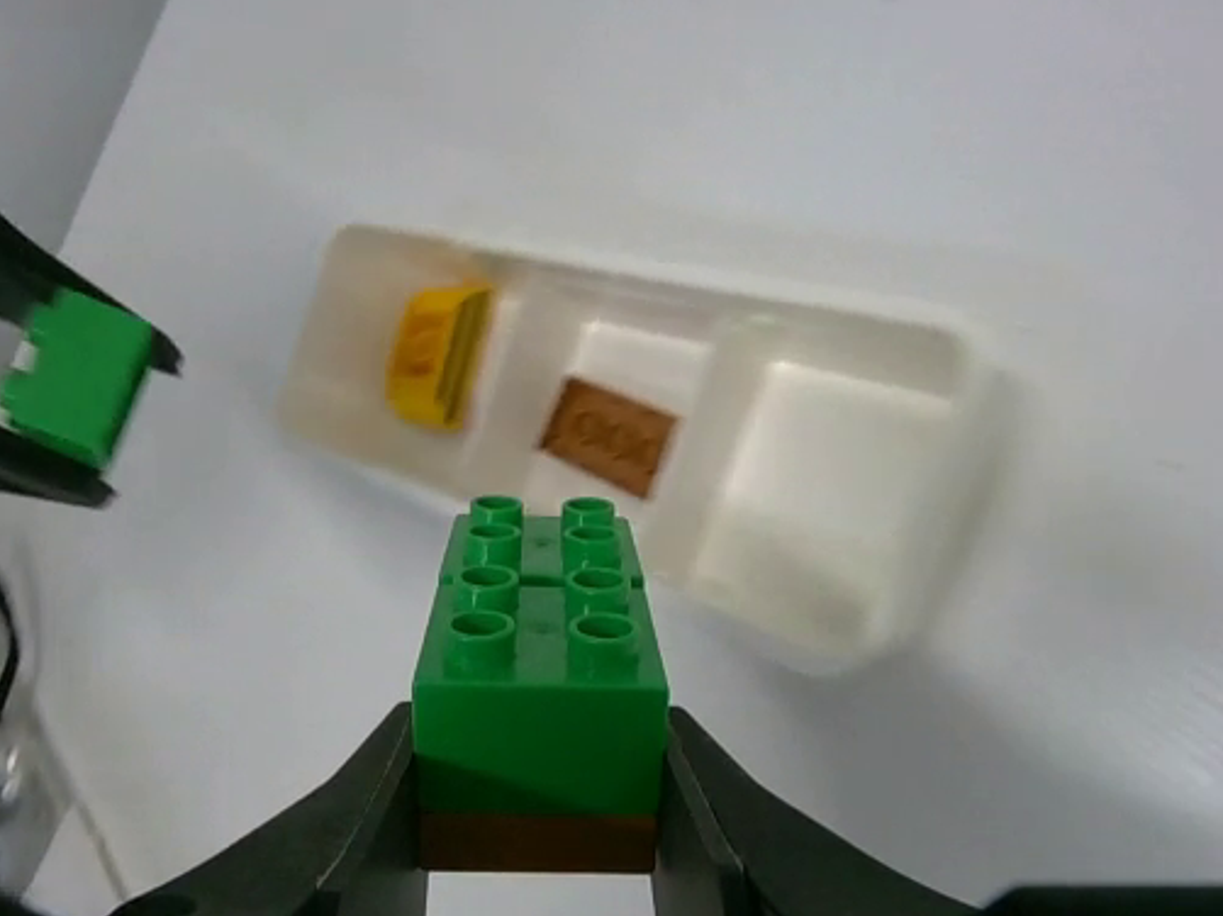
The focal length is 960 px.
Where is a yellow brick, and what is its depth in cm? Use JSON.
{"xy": [437, 352], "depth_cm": 40.8}
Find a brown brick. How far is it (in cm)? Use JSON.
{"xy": [610, 434], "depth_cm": 35.4}
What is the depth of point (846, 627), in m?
0.30
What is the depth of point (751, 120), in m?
0.35
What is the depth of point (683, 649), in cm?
33.4
